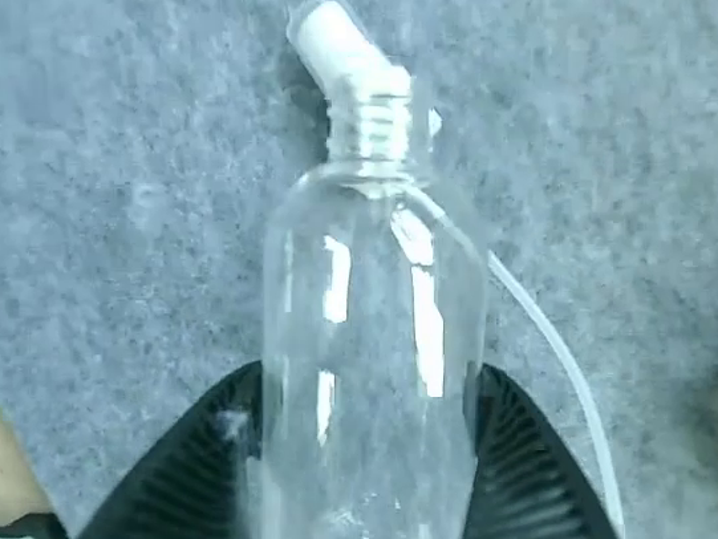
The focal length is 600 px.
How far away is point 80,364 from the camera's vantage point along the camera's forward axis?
0.167 metres

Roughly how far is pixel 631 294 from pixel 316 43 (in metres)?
0.104

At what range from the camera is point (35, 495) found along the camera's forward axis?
6.61 inches

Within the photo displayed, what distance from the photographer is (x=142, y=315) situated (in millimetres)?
166

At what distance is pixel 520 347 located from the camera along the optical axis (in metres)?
0.159

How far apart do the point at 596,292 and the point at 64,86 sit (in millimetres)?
154

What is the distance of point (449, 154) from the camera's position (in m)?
0.160

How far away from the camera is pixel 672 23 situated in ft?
0.513

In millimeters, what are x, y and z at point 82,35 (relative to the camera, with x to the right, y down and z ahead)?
(-74, -63, 165)

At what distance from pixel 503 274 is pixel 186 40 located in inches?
4.16

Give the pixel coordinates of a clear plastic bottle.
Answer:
(369, 296)

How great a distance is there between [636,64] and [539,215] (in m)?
0.048

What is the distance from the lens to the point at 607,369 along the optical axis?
157mm

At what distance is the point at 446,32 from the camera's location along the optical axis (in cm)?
15.9

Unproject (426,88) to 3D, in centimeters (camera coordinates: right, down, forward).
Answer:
(1.8, -4.9, 16.0)
